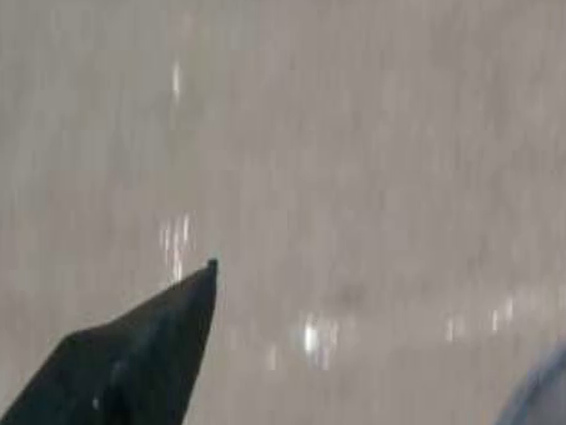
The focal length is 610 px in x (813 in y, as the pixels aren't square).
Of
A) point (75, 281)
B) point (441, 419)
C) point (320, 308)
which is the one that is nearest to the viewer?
point (441, 419)

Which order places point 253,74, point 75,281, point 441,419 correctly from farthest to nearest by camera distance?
point 253,74 > point 75,281 > point 441,419

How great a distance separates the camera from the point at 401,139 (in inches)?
28.90

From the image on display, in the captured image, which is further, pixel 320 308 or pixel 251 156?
pixel 251 156

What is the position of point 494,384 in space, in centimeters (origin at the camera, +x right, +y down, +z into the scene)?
(20.7, 12.6, 56.6)

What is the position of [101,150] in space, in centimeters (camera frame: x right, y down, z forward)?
(-21.3, -5.3, 79.9)

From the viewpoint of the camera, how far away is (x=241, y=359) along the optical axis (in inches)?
24.83

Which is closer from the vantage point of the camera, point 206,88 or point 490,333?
point 490,333

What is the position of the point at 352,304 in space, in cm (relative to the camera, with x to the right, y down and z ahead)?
(7.4, 7.3, 64.0)

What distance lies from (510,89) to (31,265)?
0.58m

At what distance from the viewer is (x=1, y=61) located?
0.92m

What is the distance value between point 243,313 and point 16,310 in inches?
10.07

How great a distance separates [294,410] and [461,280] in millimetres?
205

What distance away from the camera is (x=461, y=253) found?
0.64 m

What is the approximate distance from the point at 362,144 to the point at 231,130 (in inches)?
6.35

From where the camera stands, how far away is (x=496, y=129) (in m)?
0.71

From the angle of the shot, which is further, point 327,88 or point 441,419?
point 327,88

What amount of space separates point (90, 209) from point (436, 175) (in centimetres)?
40.2

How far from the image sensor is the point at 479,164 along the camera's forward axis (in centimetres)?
69.4

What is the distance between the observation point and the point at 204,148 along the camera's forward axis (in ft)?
2.53

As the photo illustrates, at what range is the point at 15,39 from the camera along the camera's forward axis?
3.068 ft

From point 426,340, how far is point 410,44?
1.080 feet

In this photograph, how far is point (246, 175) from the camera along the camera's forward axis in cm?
74.0
